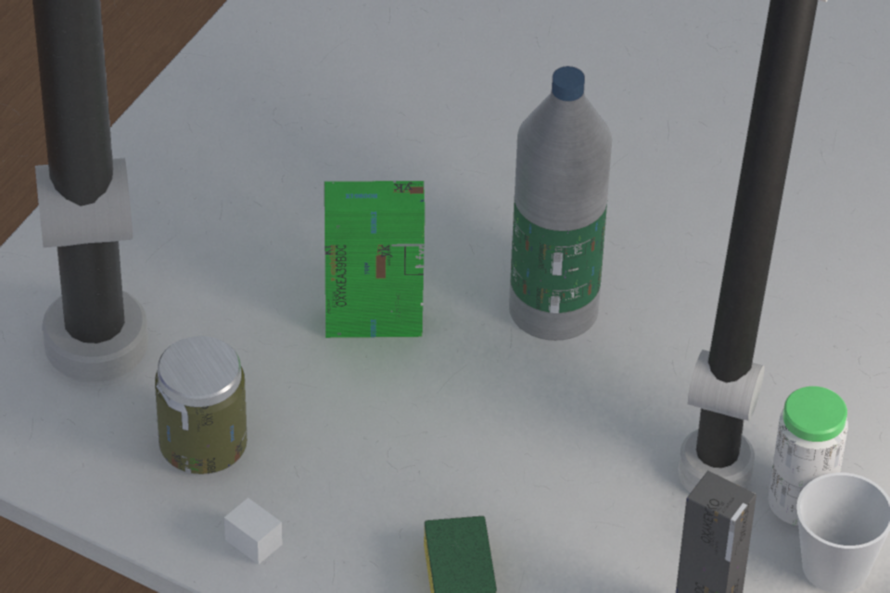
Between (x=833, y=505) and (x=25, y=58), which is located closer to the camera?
(x=833, y=505)

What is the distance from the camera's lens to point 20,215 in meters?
4.574

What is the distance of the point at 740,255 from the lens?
2937 mm

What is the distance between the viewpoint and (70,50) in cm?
291.4

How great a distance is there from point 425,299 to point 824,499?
467 millimetres

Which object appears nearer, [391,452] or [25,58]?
[391,452]

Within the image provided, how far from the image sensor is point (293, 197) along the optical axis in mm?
3367

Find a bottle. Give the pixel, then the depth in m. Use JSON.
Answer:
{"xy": [559, 212], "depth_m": 3.112}

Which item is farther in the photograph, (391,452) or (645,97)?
(645,97)

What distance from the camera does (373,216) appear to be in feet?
10.223

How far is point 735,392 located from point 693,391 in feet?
0.125

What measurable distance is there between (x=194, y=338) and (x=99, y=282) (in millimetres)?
111

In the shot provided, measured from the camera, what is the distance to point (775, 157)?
2877 millimetres

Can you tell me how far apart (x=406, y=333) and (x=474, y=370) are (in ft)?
0.253

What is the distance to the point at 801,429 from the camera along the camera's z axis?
2997 mm

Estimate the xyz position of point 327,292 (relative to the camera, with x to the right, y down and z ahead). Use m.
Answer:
(-0.112, -0.004, 3.192)

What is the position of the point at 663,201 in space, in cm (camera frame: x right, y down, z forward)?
(21.9, -9.6, 337.3)

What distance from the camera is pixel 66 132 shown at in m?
2.983

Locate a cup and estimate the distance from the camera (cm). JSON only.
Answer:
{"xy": [841, 529], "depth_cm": 307.2}
